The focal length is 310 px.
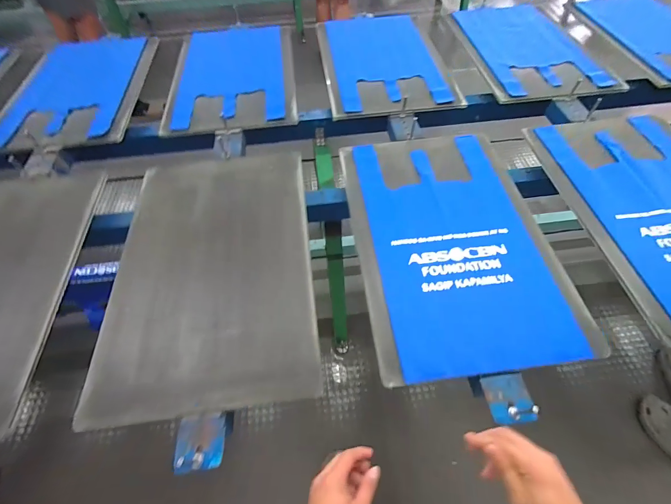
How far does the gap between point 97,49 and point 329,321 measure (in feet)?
4.699

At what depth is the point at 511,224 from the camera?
687mm

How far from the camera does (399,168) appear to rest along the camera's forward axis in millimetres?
806

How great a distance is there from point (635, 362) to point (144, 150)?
207.2 cm

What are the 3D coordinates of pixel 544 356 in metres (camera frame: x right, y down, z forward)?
(0.366, 0.184, 0.550)

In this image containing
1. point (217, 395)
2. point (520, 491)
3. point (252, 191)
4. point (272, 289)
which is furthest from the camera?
point (252, 191)

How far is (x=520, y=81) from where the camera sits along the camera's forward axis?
3.293 ft

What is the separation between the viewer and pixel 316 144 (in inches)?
41.67

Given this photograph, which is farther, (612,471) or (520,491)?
(612,471)

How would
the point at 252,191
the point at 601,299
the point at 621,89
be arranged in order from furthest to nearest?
1. the point at 601,299
2. the point at 621,89
3. the point at 252,191

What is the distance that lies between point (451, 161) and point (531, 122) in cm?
41.9

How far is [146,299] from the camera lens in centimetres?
61.5

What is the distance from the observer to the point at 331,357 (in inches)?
53.87

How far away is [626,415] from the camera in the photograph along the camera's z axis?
1220 mm

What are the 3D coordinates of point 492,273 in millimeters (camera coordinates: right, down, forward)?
(318, 43, 632)

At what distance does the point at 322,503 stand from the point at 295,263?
39.3 centimetres

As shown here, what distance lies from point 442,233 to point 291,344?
399 mm

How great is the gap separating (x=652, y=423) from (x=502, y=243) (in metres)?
1.166

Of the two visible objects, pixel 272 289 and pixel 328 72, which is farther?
pixel 328 72

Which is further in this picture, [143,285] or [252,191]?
[252,191]

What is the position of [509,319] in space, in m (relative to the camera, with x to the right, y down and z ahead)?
(0.327, 0.126, 0.588)

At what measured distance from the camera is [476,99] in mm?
1026

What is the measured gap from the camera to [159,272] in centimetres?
63.3
